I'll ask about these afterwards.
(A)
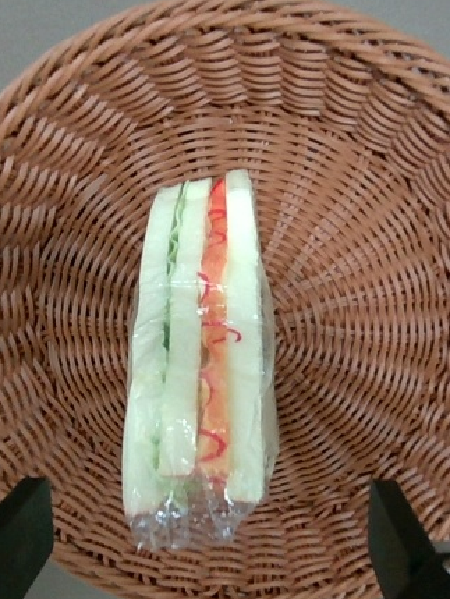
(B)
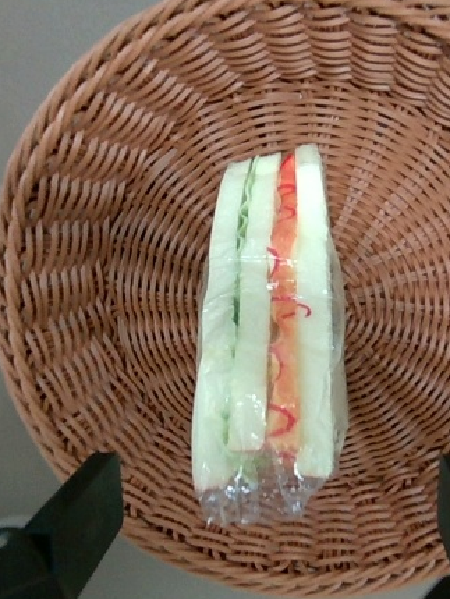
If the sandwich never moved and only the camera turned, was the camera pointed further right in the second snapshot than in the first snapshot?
no
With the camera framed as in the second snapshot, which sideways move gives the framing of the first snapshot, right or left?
right
